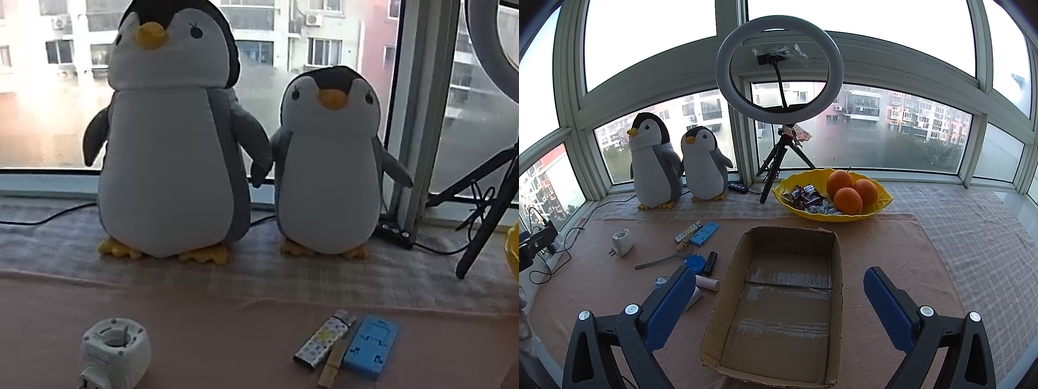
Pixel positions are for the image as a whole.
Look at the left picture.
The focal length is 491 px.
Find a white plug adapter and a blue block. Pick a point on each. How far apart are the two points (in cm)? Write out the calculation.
White plug adapter: pixel (115, 356), depth ≈ 38.0 cm
Blue block: pixel (370, 344), depth ≈ 43.8 cm
Offset in the image plane ≈ 22.7 cm
Depth offset = 43.8 − 38.0 = 5.8 cm
Straight-line distance = √(offset in the image plane² + depth offset²) = √(22.7² + 5.8²) = 23.4 cm
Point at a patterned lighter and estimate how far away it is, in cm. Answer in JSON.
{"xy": [321, 341], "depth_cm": 44.1}
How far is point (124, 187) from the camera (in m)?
0.53
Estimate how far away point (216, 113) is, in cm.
48.9
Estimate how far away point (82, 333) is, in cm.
47.1
